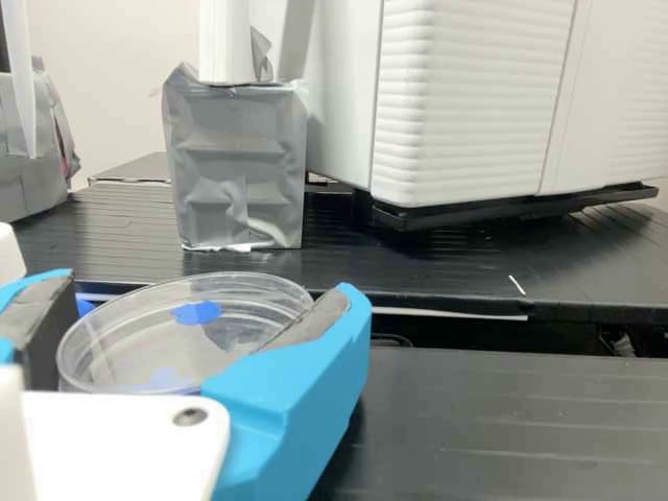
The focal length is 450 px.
Work out how far the spot at pixel 84,32 is from the camera's viewpoint. Answer: 76.3 cm
Is it the spot at pixel 552,275 or the spot at pixel 603,105 that's closer to the camera? Answer: the spot at pixel 552,275
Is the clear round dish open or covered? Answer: The clear round dish looks open, with no lid on it.
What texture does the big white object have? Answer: It has rows of horizontal ridges on its side.
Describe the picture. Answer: A blue and white gripper holds a clear round dish near black surfaces, with a silver-grey package and a large white ridged object behind it.
Quick one: the black bench seen at 501,418 nearer the lens than the spot at pixel 46,25? (yes/no) Answer: yes
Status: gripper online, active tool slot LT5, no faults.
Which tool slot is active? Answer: Slot LT5.
